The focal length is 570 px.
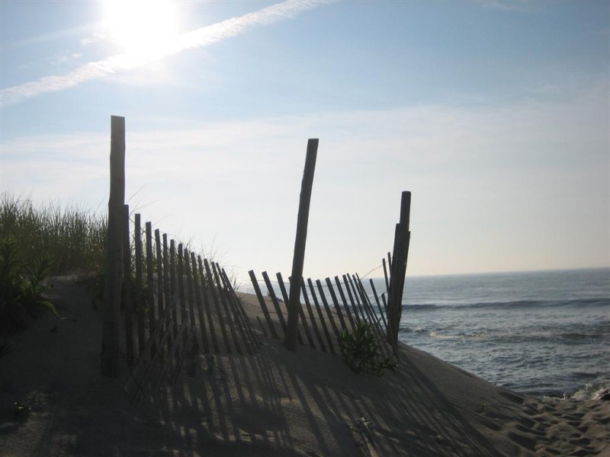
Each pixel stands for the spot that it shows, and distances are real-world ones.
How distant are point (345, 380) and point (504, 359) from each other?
319 inches

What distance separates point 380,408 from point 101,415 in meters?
2.90

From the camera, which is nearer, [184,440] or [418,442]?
[184,440]

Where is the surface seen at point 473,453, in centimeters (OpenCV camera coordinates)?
(160, 214, 538)

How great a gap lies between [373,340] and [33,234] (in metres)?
4.91

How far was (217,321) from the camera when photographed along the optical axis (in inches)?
276

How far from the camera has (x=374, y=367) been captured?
7.00 m

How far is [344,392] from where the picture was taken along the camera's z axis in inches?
242

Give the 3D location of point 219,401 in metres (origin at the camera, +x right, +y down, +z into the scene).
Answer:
(-0.75, 1.50, 4.93)

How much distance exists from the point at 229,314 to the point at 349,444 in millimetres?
2178

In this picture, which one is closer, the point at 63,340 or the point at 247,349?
the point at 63,340

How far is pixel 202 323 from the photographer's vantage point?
6.02 metres

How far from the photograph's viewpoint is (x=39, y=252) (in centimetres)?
729

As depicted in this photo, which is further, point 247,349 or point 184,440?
point 247,349

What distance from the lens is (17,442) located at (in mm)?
3723

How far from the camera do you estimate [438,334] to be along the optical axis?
18828 millimetres

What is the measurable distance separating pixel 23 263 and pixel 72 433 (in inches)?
83.6

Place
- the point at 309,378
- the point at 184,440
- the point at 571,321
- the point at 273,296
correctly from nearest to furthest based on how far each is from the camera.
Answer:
the point at 184,440
the point at 309,378
the point at 273,296
the point at 571,321

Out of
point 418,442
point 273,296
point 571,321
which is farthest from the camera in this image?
point 571,321

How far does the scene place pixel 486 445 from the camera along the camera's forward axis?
18.7 ft

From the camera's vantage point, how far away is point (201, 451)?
404 cm

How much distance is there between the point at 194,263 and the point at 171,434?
235cm

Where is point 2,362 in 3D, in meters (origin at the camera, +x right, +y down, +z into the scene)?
(-2.49, 1.10, 4.67)
